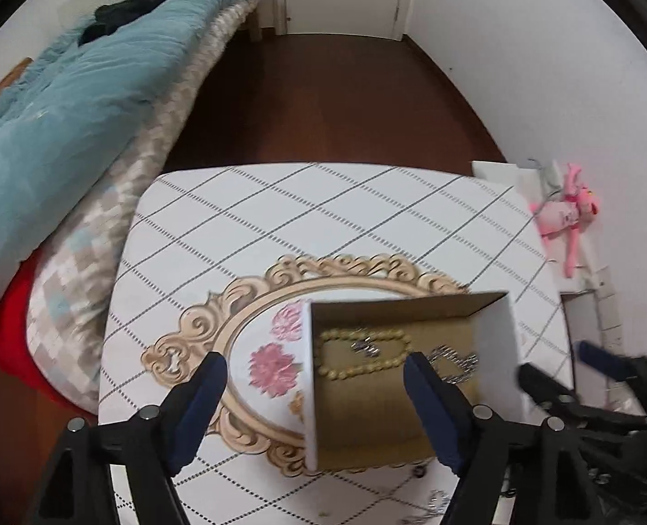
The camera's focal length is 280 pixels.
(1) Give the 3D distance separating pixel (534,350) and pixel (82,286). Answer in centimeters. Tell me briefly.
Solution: Roughly 54.9 cm.
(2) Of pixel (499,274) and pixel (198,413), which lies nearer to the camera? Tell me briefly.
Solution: Pixel (198,413), by the look of it.
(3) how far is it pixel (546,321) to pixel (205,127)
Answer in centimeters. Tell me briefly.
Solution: approx 124.8 cm
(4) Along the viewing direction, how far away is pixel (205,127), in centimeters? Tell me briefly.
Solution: 100.5 cm from the camera.
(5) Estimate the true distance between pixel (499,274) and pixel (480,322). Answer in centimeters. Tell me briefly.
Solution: I'd say 8.5 cm.
